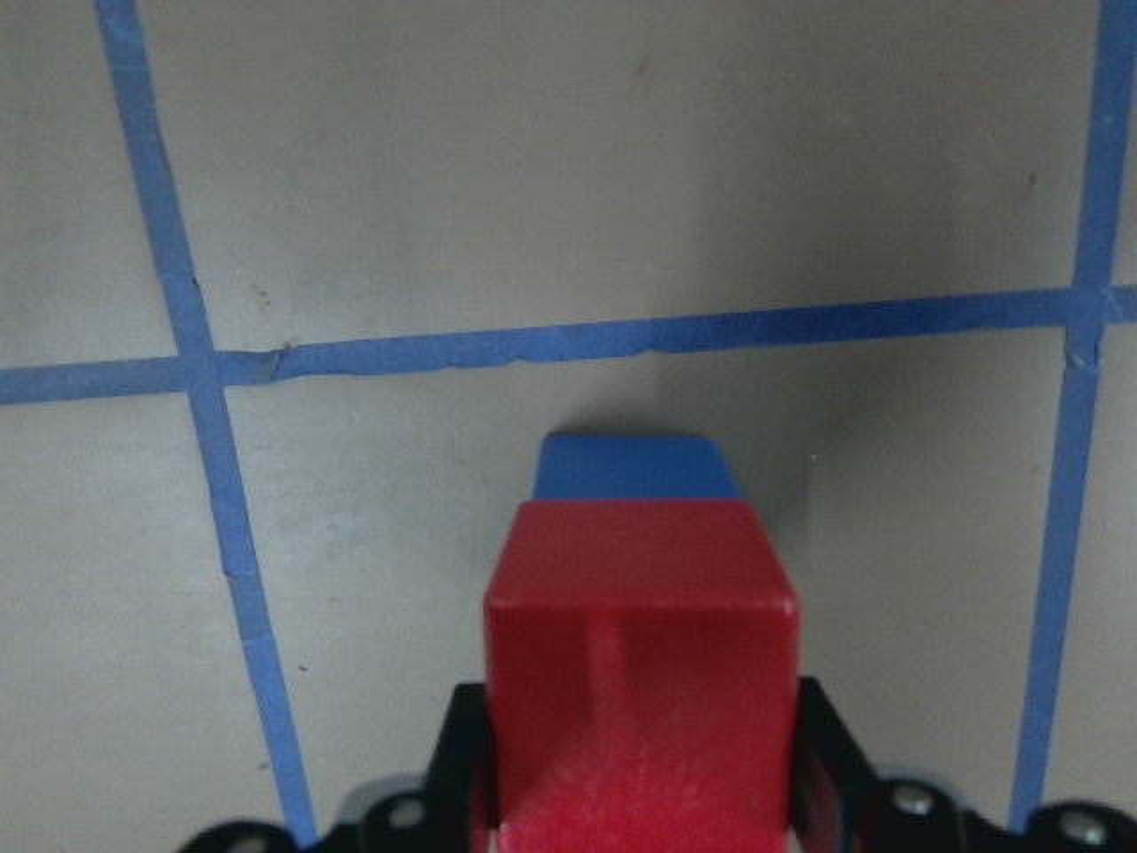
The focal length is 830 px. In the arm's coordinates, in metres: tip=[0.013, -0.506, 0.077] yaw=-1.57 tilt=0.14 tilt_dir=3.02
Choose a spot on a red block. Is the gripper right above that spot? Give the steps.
Red block: pixel (640, 676)
Spot straight below the gripper: (632, 724)
Gap right in the picture ≈ 0.001 m
Gap up in the picture ≈ 0.020 m
Picture right, in the arm's axes = (cos(yaw), sin(yaw)) = (cos(-1.57), sin(-1.57)) = (0.001, -1.000)
Picture up, in the arm's axes = (-sin(yaw), cos(yaw)) = (1.000, 0.001)
Move = gap right × picture right + gap up × picture up = 0.001 × (0.001, -1.000) + 0.020 × (1.000, 0.001) = (0.020, -0.001) m
Goal = tip + move = (0.013, -0.506) + (0.020, -0.001) = (0.033, -0.507) m
Distance to move = √(0.020² + (-0.001)²) = 0.02002 m
Lined up (within 0.02 m)? 0.02002 ≥ 0.02, so no
